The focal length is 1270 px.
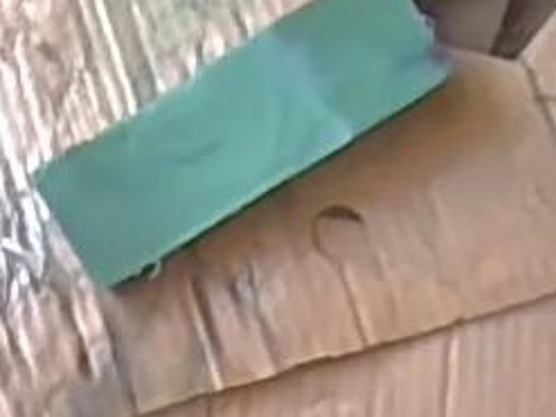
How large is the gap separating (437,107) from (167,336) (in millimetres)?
147

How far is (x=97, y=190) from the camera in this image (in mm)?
510

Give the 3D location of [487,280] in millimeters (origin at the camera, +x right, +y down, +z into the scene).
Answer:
(85, 30, 533)

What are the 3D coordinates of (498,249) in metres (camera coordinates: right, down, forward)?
(0.089, 0.017, 0.534)

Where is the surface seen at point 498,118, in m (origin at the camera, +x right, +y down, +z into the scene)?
(0.091, -0.037, 0.545)

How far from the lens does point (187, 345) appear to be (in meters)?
0.518

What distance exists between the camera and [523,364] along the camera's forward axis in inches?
20.96

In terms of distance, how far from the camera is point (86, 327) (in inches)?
20.41

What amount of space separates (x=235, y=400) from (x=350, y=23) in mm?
160

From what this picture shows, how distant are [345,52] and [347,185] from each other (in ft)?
0.180

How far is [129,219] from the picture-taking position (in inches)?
20.01

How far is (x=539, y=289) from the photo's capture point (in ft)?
1.749

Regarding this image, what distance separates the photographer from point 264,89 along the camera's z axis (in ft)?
1.702

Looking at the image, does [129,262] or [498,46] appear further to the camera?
[498,46]

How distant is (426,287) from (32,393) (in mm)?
167

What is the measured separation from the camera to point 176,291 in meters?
0.525

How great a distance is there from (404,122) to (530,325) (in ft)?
0.321

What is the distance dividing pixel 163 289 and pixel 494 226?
0.452ft

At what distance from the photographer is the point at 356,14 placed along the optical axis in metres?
0.528
